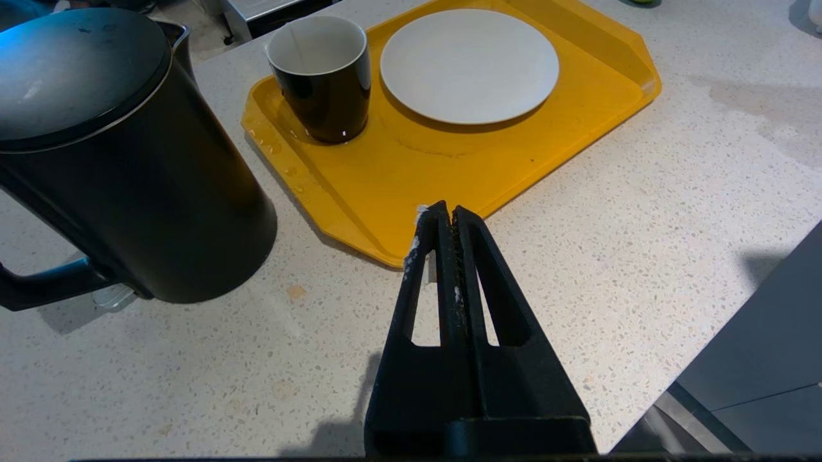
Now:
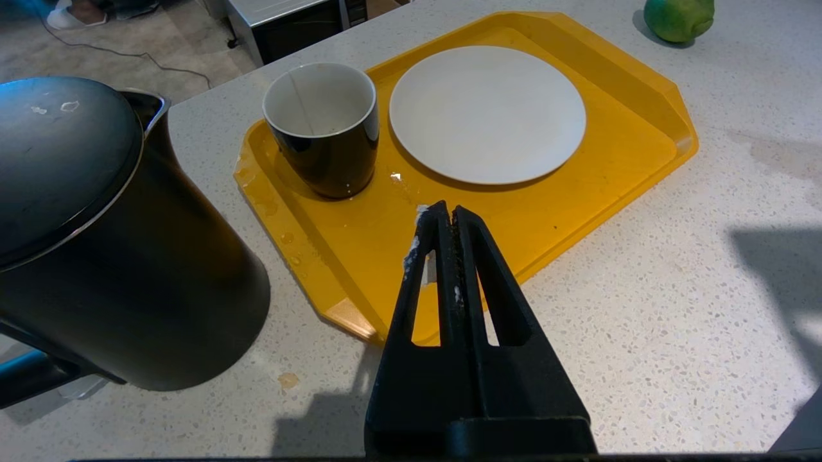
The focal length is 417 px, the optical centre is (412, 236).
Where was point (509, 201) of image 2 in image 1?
[490, 140]
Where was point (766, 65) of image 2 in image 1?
[726, 20]
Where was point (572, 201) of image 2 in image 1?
[547, 139]
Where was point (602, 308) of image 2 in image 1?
[574, 225]
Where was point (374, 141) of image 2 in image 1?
[366, 90]
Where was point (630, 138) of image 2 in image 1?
[600, 85]
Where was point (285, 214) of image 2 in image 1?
[288, 152]
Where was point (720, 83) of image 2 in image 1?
[683, 37]
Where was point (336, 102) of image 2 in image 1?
[331, 53]
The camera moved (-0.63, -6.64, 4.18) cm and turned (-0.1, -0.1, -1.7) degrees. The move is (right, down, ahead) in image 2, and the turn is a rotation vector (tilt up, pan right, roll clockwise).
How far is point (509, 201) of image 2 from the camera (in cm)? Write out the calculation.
Same point in image 1: (490, 140)
Lens distortion: small
Without the rotation = (490, 140) rotated by (0.1, 0.1, 1.7) degrees = (494, 142)
Parallax in y = 142 - 201 = -59 px
Pixels from centre = 142 - 236 = -94 px
Depth = (focal length · move down - pixels from centre · move ahead) / parallax = (417 · (-6.64) - (-94) · 4.18) / (-59) = (-2768.88 - (-392.92)) / (-59) = -2375.96 / (-59) = 40.3 cm
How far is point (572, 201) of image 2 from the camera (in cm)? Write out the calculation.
Same point in image 1: (547, 139)
Lens distortion: small
Without the rotation = (547, 139) rotated by (0.1, 0.1, 1.7) degrees = (551, 142)
Parallax in y = 142 - 201 = -59 px
Pixels from centre = 142 - 236 = -94 px
Depth = (focal length · move down - pixels from centre · move ahead) / parallax = (417 · (-6.64) - (-94) · 4.18) / (-59) = (-2768.88 - (-392.92)) / (-59) = -2375.96 / (-59) = 40.3 cm
